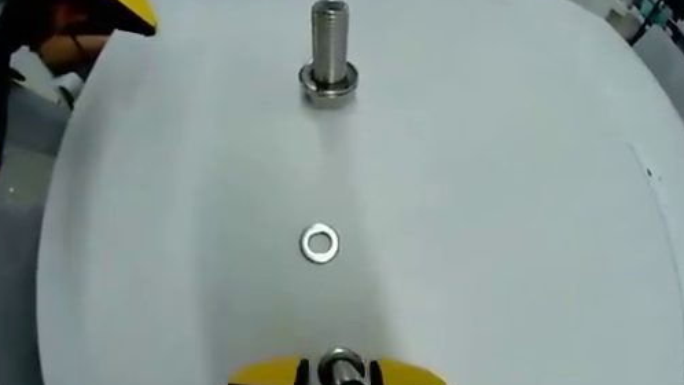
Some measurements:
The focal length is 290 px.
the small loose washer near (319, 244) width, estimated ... 1.8 centimeters
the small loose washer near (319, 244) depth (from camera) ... 14.1 centimeters
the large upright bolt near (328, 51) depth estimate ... 13.3 centimeters
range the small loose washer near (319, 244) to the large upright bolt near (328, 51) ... 10.2 centimeters
